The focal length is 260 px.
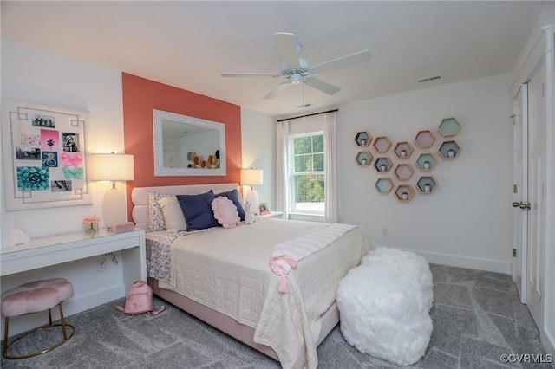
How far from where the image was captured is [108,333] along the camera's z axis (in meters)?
2.20

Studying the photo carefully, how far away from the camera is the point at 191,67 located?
2.88 metres

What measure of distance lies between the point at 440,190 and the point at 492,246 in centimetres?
91

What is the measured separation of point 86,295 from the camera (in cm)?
262

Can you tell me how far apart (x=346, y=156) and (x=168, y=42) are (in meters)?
3.17

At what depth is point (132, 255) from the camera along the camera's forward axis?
2.76m

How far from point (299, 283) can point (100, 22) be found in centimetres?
247

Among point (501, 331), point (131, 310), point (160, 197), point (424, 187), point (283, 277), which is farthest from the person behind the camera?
point (424, 187)

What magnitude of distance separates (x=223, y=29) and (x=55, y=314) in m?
3.00

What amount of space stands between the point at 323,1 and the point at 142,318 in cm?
305

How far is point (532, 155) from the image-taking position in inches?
93.2

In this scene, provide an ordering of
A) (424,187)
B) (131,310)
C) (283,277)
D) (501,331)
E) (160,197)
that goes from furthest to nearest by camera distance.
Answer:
(424,187) > (160,197) > (131,310) > (501,331) > (283,277)

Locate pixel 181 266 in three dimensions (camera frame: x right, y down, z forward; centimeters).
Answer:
(-89, 76, 240)

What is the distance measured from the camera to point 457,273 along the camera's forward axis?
332 cm

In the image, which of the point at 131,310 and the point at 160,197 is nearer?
the point at 131,310

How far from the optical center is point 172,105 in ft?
11.3

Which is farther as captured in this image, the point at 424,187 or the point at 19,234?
the point at 424,187

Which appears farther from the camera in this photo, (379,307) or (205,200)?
(205,200)

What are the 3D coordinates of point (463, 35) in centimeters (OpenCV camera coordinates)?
(166, -133, 231)

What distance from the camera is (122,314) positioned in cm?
249

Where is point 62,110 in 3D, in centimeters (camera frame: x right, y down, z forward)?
(-207, -71, 249)

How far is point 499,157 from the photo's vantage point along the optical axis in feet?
10.9

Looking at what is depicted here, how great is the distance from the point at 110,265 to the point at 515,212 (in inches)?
184
